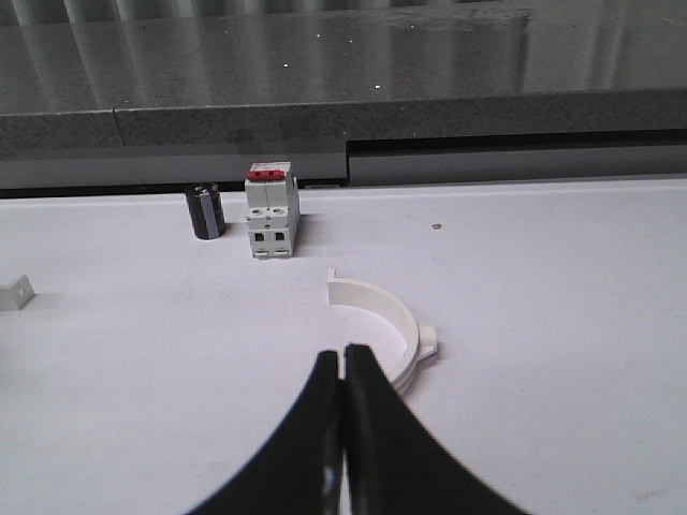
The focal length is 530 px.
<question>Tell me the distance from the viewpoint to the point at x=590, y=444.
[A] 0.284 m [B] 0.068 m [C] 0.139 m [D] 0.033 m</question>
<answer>A</answer>
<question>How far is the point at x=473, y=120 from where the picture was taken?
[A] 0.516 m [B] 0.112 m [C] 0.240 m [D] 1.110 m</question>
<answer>A</answer>
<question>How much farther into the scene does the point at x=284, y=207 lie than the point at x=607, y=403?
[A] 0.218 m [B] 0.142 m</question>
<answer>B</answer>
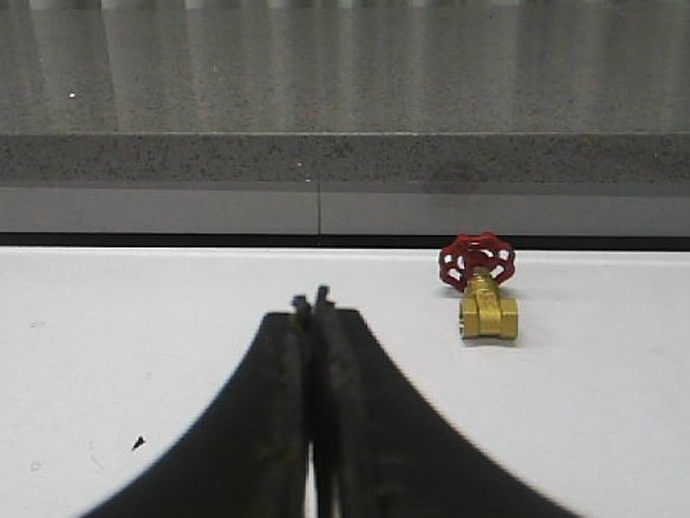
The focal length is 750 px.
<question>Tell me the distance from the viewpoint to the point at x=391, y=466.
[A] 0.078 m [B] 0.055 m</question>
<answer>A</answer>
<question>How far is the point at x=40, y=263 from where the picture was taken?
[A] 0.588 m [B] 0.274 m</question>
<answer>A</answer>
